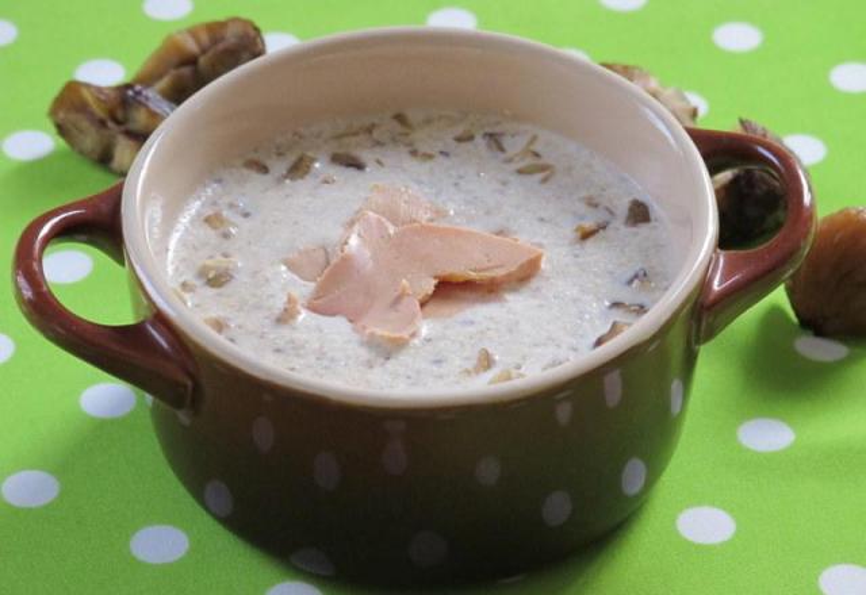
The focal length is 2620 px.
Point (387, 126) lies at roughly 553 millimetres from the camera.
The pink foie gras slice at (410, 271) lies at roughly 500 millimetres from the camera.
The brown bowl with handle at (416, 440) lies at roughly 456 millimetres from the camera.
